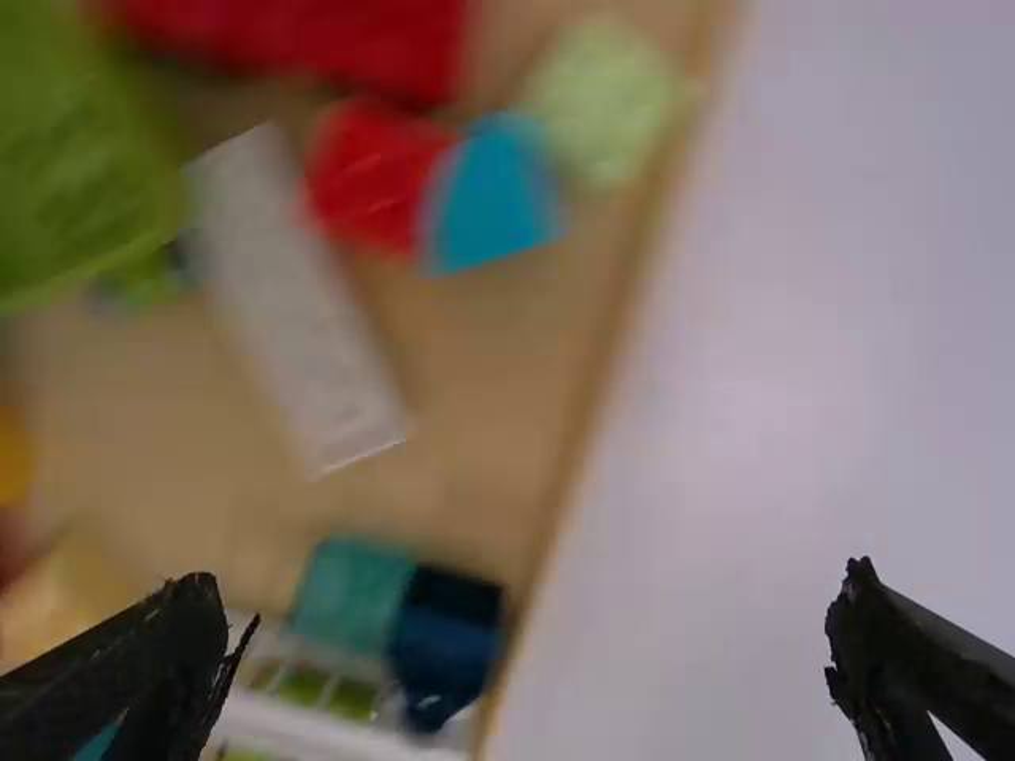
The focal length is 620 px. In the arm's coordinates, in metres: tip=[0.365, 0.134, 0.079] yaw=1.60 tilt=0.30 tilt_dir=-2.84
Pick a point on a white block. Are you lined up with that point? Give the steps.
White block: at (303, 303)
Going straight down, the gripper lands at: (550, 441)
Gap right in the picture ≈ -0.070 m
Gap up in the picture ≈ 0.044 m
Picture right, in the arm's axes = (cos(yaw), sin(yaw)) = (cos(1.60), sin(1.60)) = (-0.029, 1.000)
Picture up, in the arm's axes = (-sin(yaw), cos(yaw)) = (-1.000, -0.029)
Move = gap right · picture right + gap up · picture up = -0.070 · (-0.029, 1.000) + 0.044 · (-1.000, -0.029) = (-0.042, -0.071) m
Target = tip + move = (0.365, 0.134) + (-0.042, -0.071) = (0.323, 0.063) m
Distance to move = √((-0.042)² + (-0.071)²) = 0.082 m
Lined up (within 0.02 m)? 0.082 ≥ 0.02, so no
